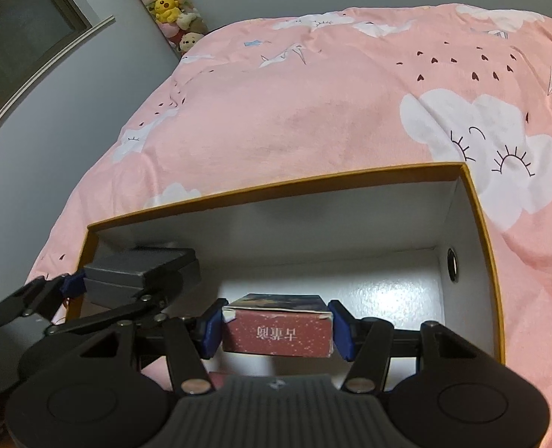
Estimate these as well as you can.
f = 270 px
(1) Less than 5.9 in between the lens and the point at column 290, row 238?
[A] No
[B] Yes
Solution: A
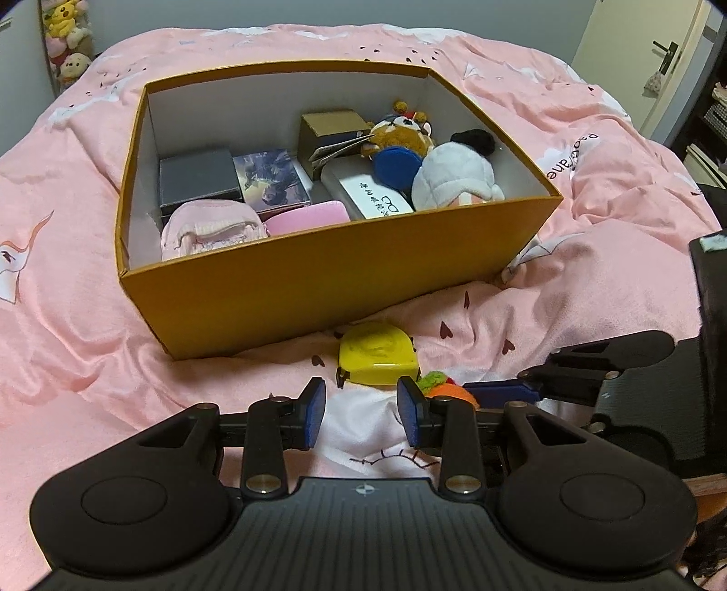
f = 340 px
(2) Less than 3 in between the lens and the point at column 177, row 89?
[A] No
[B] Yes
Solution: A
